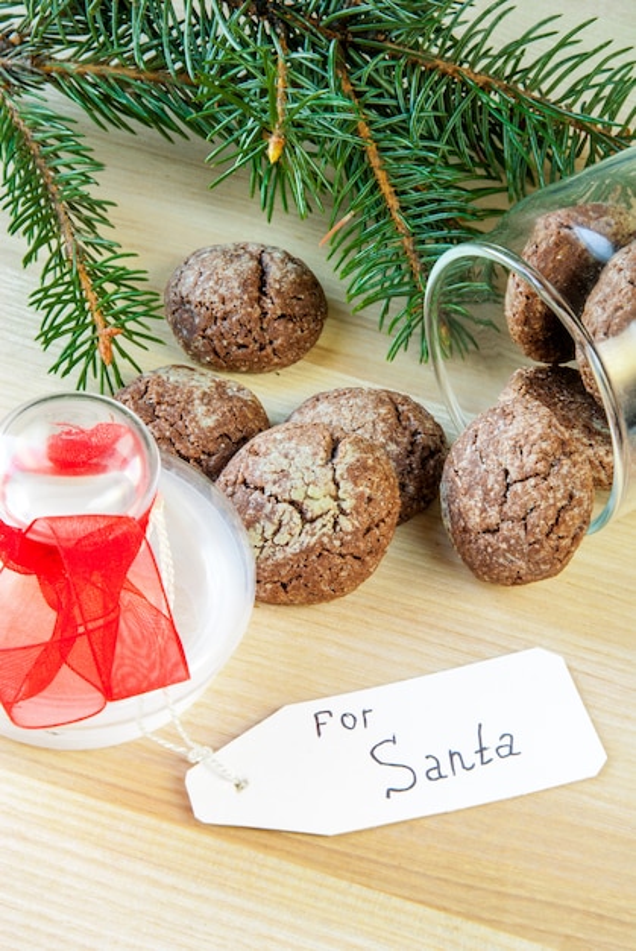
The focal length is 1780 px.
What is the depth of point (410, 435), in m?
0.467
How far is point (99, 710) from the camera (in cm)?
41.0
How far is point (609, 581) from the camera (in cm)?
46.9
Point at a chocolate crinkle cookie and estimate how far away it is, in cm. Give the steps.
Pixel: (516, 494)
Endpoints: (516, 400), (516, 584)
Apparent span = 584 − 400 = 184 px
Physical span ≈ 4.5 cm
Depth = focal length × physical span ÷ apparent span = 1780 × 4.5 ÷ 184 = 43.5 cm
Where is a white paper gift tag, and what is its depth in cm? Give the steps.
Pixel: (406, 749)
Endpoints: (190, 795), (585, 713)
Apparent span = √((585 − 190)² + (795 − 713)²) = 403 px
Physical span ≈ 9.8 cm
Depth = focal length × physical span ÷ apparent span = 1780 × 9.8 ÷ 403 = 43.3 cm
